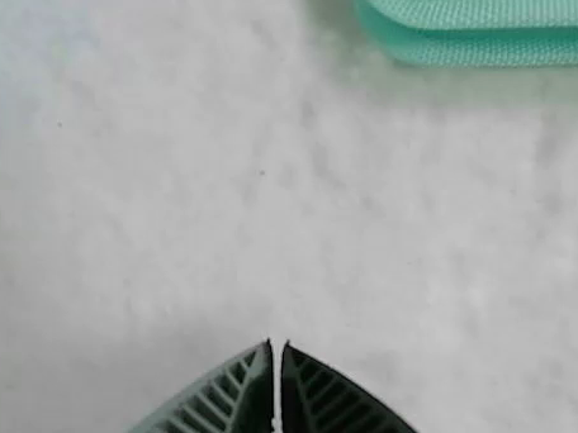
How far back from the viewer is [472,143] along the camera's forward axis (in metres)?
0.217

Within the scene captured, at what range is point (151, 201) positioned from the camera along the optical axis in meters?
0.223

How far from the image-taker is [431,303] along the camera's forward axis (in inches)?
8.13

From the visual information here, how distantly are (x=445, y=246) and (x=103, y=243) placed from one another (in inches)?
5.10

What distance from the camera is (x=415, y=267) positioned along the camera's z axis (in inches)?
8.25

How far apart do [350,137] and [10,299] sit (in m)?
0.143

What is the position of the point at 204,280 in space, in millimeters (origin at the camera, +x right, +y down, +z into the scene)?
(-32, 24, 215)

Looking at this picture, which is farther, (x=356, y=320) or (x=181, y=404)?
(x=356, y=320)

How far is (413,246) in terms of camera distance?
0.693ft

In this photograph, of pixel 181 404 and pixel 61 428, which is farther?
pixel 61 428

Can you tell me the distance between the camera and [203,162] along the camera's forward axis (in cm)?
22.4

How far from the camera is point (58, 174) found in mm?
228

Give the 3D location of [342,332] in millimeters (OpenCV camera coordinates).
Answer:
(20, 43, 207)

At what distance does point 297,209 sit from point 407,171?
0.145 ft

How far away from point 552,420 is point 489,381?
0.025m

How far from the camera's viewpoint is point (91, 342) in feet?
0.702

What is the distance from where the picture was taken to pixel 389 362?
203mm

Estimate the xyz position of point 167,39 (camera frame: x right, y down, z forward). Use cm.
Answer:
(-4.8, -7.0, 23.5)

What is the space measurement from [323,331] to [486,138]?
9.5 cm

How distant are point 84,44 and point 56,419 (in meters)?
0.146

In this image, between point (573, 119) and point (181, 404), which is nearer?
point (181, 404)
